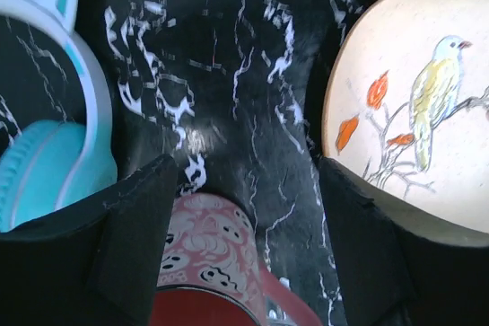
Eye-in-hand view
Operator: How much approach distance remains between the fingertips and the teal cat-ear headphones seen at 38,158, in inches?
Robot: About 1.2 in.
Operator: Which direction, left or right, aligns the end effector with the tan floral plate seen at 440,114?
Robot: Pretty sure it's right.
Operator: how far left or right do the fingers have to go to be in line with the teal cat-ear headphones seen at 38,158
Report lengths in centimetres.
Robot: It's 12.5 cm left.
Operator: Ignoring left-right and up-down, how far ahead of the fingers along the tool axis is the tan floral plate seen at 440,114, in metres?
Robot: 0.096 m forward.
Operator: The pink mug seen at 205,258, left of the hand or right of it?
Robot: Hmm, left.
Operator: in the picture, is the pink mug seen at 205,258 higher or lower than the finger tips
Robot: The pink mug seen at 205,258 is lower in the picture.
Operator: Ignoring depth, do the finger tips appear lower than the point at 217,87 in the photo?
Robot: Yes.
